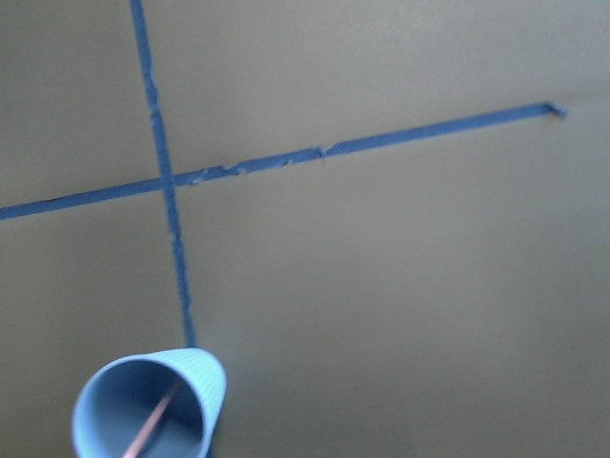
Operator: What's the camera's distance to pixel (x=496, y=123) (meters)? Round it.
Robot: 0.42
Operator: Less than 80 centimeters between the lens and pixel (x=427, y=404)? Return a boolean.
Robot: True
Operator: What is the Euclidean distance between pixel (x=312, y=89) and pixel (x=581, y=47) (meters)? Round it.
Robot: 0.21
